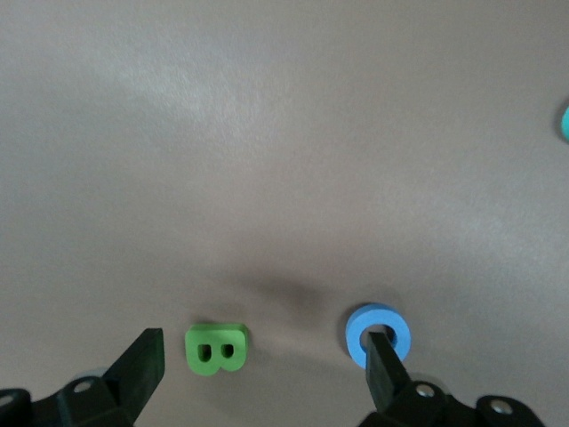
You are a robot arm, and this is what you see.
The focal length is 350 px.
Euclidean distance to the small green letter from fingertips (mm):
29
